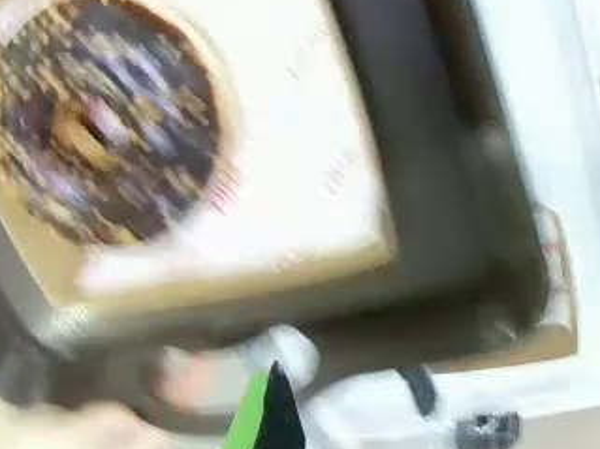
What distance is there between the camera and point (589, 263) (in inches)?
19.22

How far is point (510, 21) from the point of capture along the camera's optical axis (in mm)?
415

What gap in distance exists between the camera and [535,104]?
1.437 ft

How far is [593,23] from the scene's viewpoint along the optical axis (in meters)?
0.407

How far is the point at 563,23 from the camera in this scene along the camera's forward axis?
0.412 meters

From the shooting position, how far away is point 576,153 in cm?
45.0

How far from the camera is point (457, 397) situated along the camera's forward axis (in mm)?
533

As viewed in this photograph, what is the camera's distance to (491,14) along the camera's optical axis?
414 millimetres

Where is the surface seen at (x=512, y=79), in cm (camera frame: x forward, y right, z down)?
(43.2, 14.1, -9.6)

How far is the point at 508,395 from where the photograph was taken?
538 mm

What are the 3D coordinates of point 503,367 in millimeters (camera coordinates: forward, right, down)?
(530, 162, 118)
